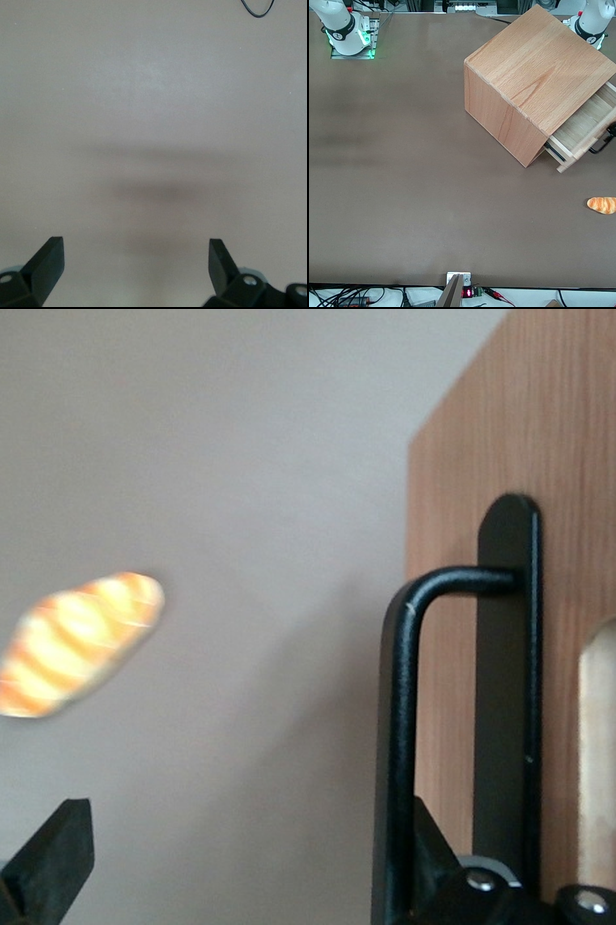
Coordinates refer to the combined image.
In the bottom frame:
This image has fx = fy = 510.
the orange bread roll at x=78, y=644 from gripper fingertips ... 21.9 cm
